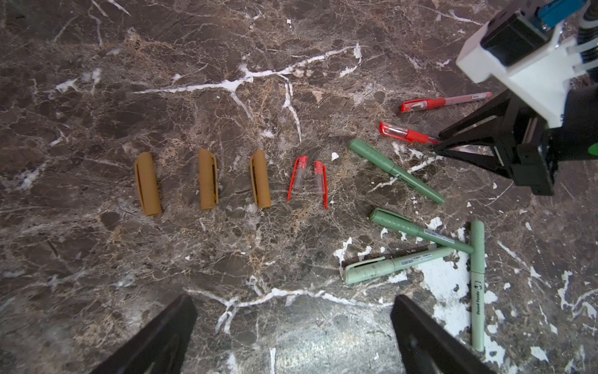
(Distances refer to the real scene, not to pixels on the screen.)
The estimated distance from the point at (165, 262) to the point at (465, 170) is 0.38 m.
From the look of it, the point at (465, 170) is 0.28 m from the camera.
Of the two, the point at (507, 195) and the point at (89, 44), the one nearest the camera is the point at (89, 44).
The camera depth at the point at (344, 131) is 0.26 m.
